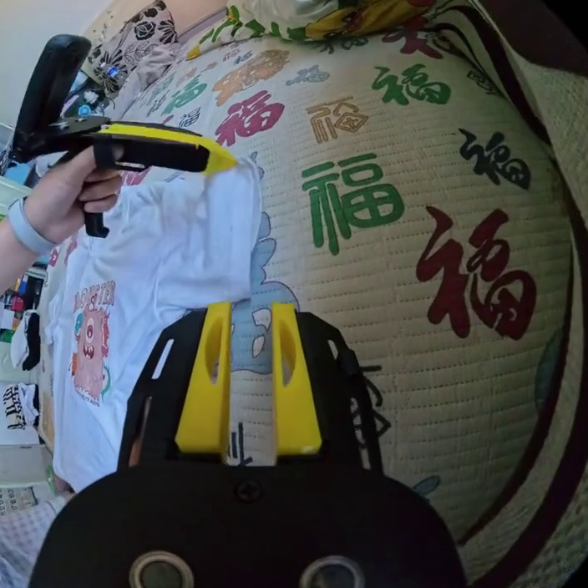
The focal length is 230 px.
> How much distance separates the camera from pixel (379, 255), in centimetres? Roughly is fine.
19 centimetres or so.
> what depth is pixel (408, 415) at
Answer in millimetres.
About 150 millimetres.
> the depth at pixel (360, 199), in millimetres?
The depth is 204 millimetres.
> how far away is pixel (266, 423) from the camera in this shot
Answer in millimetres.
Around 178 millimetres.
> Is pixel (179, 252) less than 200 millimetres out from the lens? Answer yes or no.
no
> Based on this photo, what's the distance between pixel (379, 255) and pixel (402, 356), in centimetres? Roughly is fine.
About 8 centimetres apart.
